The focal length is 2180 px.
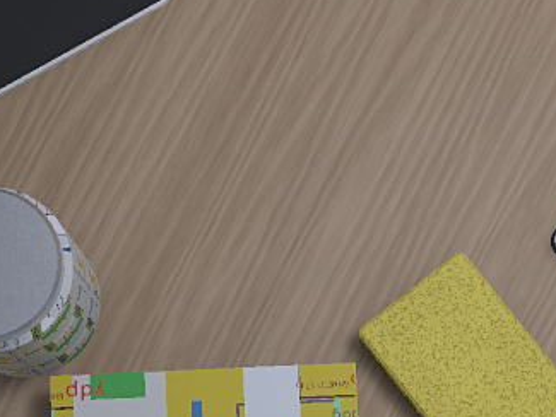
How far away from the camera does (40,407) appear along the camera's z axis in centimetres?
123.2

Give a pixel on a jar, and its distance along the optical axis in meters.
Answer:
[2,282], 1.093 meters

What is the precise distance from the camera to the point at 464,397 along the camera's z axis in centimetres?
119.8

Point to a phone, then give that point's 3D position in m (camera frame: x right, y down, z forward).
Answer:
[29,7], at (-0.143, -0.116, 1.265)

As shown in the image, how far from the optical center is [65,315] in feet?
3.701

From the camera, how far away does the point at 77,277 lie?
1132 mm

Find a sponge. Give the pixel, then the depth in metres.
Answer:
[473, 373], 1.200 metres

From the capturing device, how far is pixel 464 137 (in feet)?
4.106
